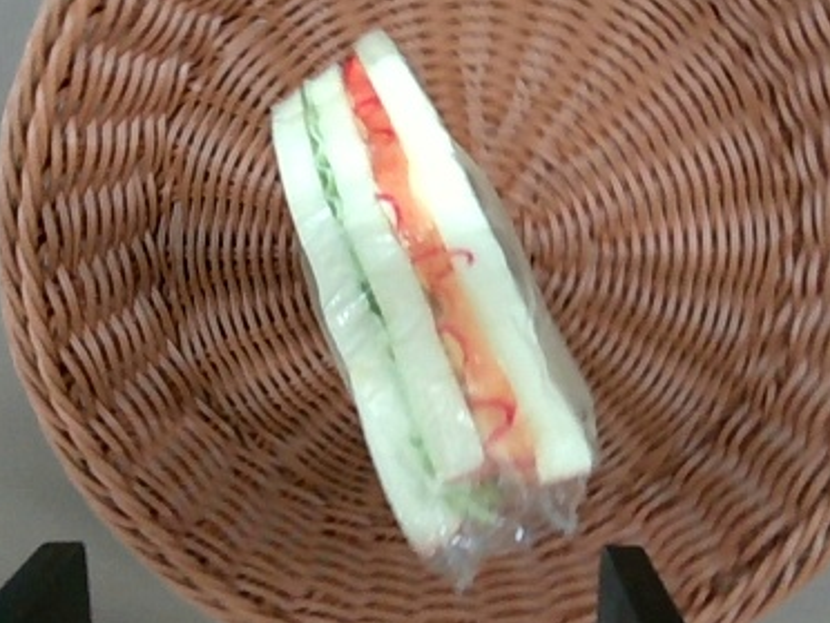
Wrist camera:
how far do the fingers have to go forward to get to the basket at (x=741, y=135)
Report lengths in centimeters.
13.7 centimeters from the fingertips.
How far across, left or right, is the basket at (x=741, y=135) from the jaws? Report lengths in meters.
From here, 0.122 meters to the right.
